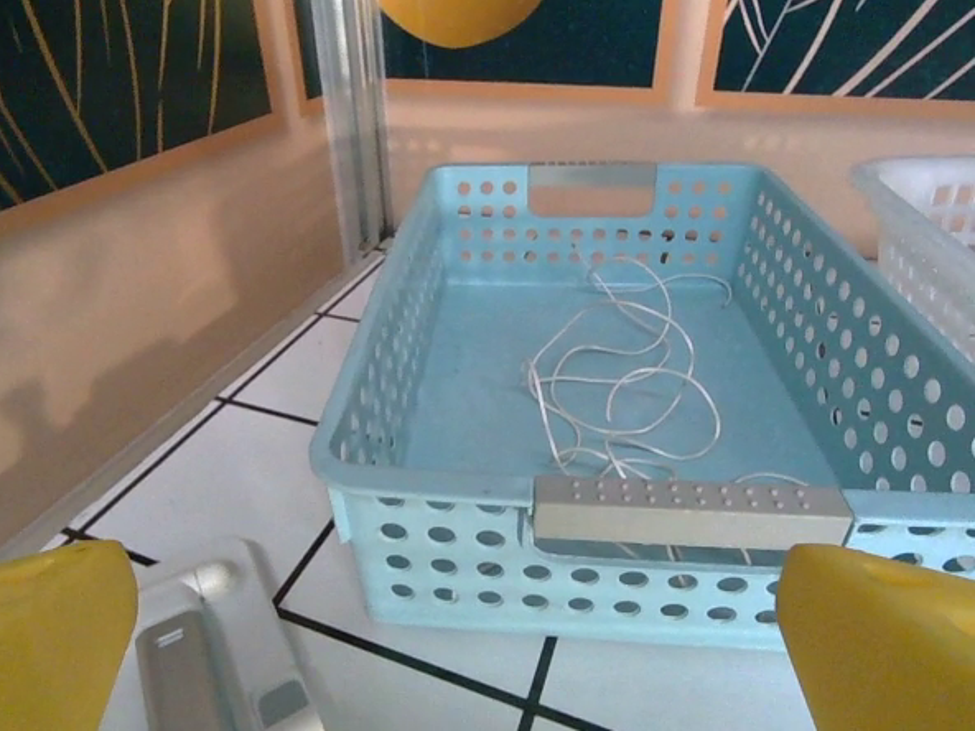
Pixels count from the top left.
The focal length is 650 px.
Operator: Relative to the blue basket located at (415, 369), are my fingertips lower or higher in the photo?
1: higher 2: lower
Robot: 2
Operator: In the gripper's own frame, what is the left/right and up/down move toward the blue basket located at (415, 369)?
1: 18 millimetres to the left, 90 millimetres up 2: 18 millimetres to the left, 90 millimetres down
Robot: 2
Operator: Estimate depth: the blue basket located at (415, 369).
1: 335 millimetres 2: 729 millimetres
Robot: 1
